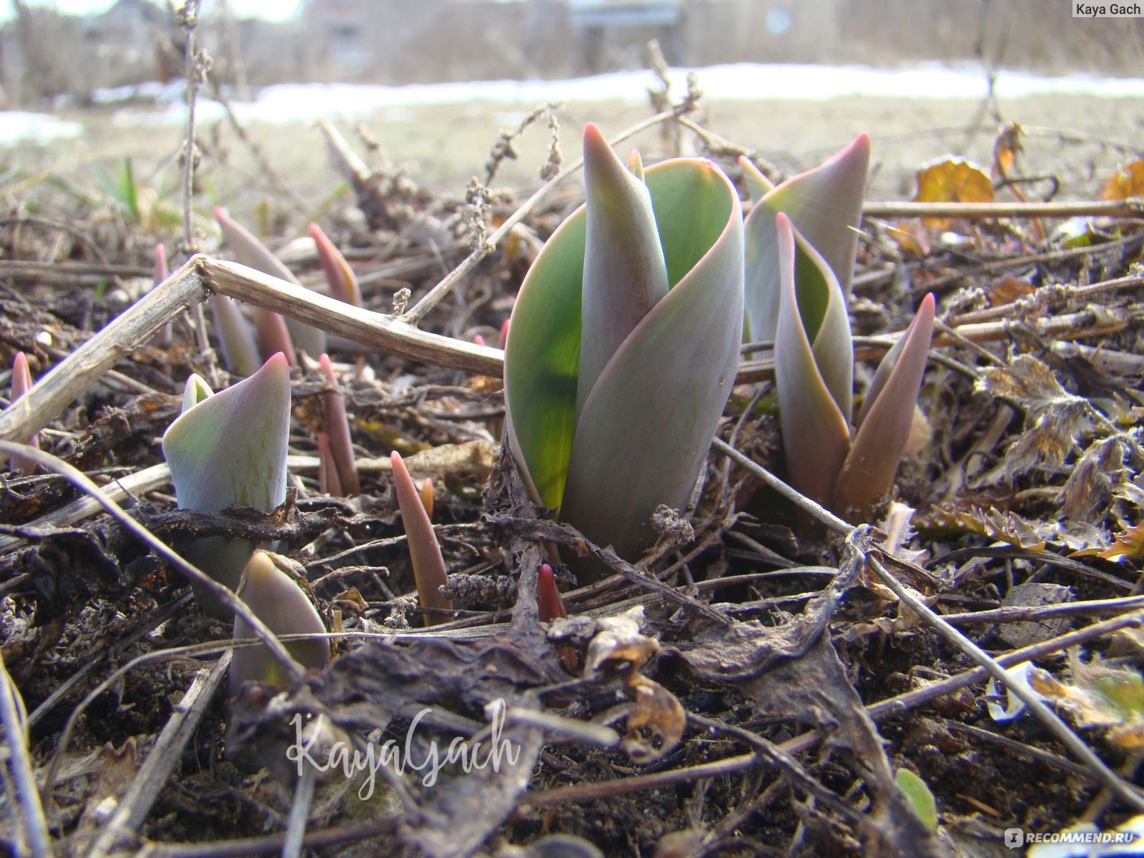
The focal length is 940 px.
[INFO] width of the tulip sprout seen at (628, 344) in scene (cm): 5
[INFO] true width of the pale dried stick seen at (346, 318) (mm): 7
